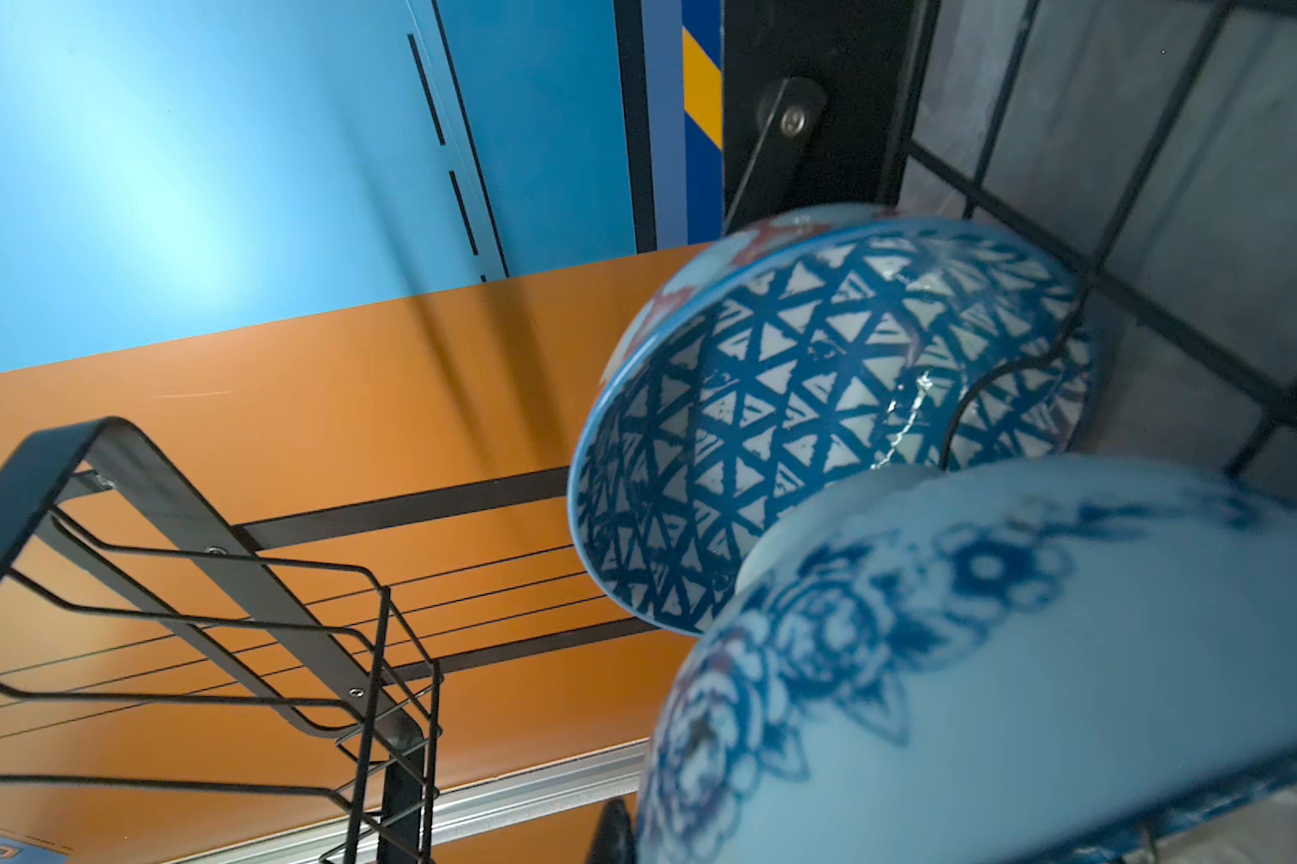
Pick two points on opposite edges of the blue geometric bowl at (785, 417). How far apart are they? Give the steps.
Real span ≈ 9.8 cm
Opposite edges: (569, 508), (1057, 261)
Span in pixels = sqrt((1057 - 569)^2 + (508 - 261)^2) = 547 px
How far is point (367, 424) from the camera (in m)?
0.322
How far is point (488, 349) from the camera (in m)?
0.305
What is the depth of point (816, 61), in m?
0.131
